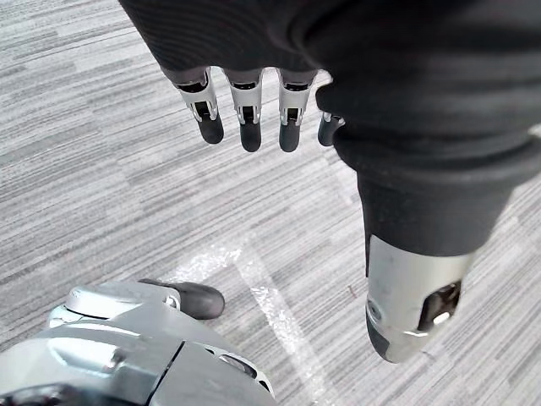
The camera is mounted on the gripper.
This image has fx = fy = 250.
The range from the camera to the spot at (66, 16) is 24 inches.
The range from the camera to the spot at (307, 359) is 22 inches.
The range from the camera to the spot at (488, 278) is 28 inches.
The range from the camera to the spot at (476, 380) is 25 inches.
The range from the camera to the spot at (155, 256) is 21 inches.
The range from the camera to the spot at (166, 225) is 22 inches.
